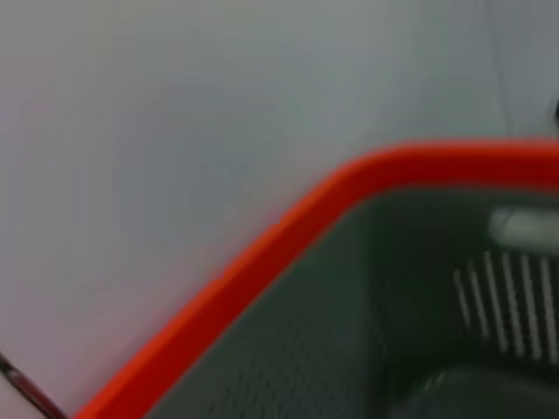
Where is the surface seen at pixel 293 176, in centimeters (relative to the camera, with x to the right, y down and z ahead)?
(1.2, -2.1, 30.9)

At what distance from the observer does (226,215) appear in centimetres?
28.1

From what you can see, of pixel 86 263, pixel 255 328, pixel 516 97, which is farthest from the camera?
pixel 516 97

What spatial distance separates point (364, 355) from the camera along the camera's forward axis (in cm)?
35.0

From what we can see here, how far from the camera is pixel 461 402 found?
1.211 feet

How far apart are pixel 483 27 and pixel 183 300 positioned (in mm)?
320

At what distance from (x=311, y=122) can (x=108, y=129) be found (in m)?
0.126

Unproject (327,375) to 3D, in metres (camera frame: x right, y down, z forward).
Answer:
(0.033, 0.100, 0.329)

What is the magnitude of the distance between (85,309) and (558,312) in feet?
0.829

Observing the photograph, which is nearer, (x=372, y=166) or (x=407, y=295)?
(x=372, y=166)

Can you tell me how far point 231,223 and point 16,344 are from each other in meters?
0.115

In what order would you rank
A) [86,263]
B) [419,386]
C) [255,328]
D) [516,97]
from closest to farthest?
[86,263] → [255,328] → [419,386] → [516,97]

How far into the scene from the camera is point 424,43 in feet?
1.219

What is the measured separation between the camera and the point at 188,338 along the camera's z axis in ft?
0.829

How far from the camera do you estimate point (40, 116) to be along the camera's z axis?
0.208 m

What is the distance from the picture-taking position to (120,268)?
0.801 ft

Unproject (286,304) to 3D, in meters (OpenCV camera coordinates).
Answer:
(0.007, 0.050, 0.292)

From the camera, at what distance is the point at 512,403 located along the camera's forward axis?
35.6 centimetres

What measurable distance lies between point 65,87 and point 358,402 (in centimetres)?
26.4

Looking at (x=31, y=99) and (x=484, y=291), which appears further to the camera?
(x=484, y=291)

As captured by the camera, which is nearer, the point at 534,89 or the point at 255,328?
the point at 255,328

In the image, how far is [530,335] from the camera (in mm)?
325

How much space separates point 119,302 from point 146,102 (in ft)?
0.303
